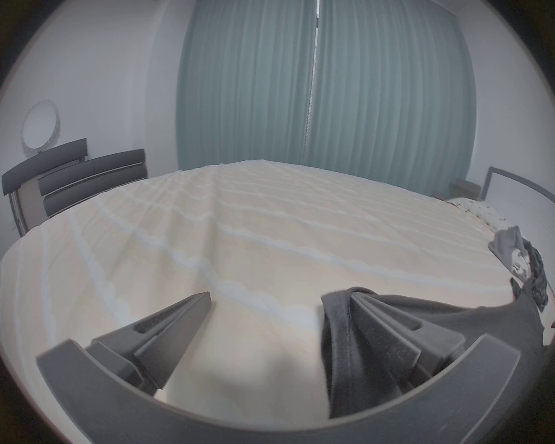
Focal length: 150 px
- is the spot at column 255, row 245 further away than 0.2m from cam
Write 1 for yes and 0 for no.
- 0
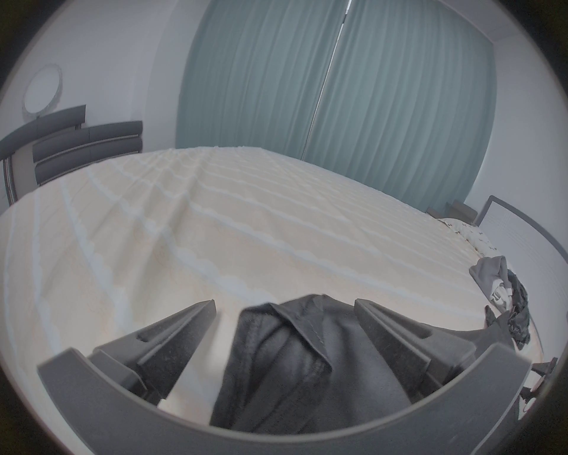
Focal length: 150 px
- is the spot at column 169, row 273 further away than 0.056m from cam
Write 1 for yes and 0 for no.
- 1
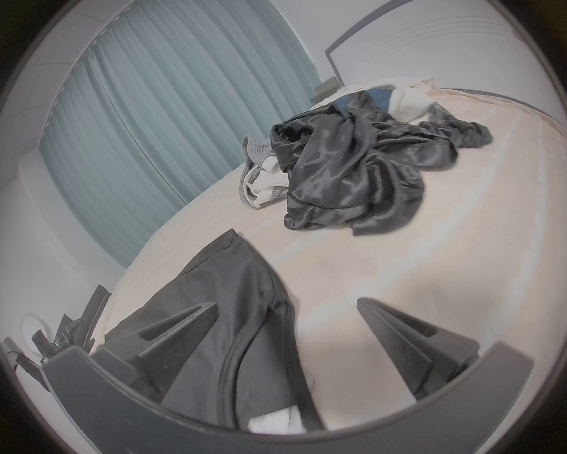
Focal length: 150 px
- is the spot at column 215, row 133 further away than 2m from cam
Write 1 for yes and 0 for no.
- 0
